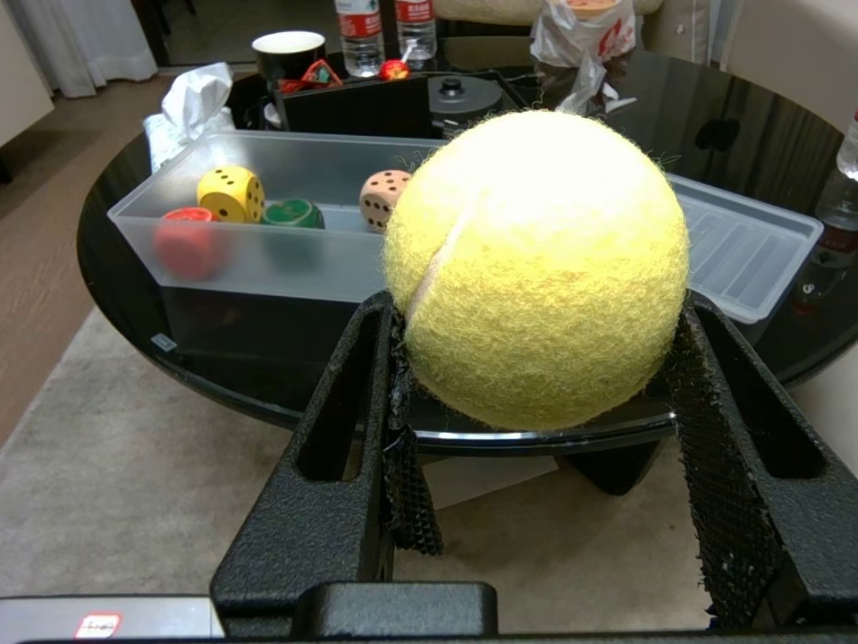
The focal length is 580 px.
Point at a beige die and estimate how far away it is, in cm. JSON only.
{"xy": [383, 186], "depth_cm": 54.9}
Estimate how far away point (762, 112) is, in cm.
81.9
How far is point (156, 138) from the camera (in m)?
0.686
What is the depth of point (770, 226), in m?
0.579
